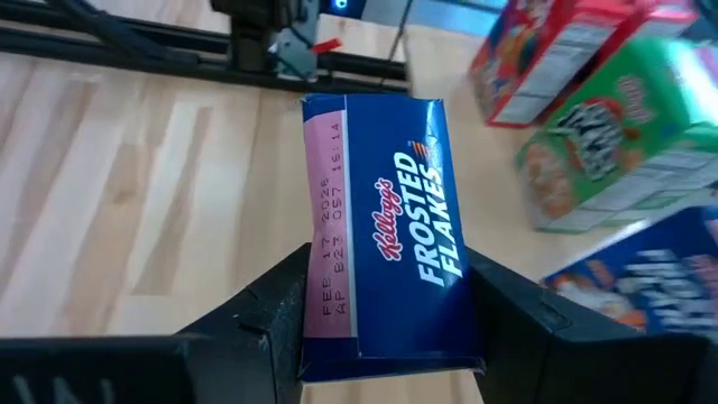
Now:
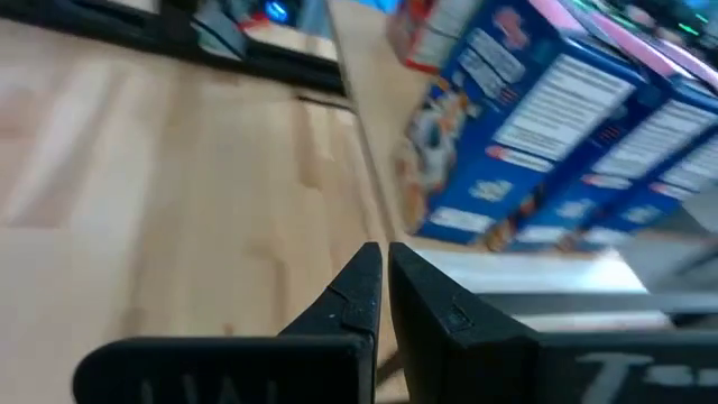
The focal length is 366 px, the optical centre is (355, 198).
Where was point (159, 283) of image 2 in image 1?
hidden
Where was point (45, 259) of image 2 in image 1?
[158, 327]
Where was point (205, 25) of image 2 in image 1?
[278, 55]
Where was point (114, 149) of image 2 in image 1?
[204, 205]
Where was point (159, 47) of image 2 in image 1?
[237, 76]
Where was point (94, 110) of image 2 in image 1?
[184, 161]
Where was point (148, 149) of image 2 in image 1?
[232, 201]
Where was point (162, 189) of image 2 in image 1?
[245, 246]
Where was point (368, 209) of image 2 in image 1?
hidden
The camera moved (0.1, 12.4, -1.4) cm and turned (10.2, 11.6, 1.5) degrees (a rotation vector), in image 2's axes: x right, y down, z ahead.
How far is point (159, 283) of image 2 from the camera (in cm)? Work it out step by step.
In image 1: hidden, so can't triangulate
Depth by eye ≈ 28.3 cm
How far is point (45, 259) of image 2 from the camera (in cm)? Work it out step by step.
In image 1: (158, 327)
Lens distortion: small
Corrected for the turn = (158, 327) rotated by (-10.2, -11.6, -1.5) degrees = (28, 442)
Disparity in y = 442 - 259 = 183 px
Pixels from centre = 442 - 198 = 244 px
Depth = (focal length · move down - pixels from centre · move ahead) / disparity = (366 · 12.4 - 244 · (-1.4)) / 183 = (4538.4 - (-341.6)) / 183 = 4880 / 183 = 26.7 cm
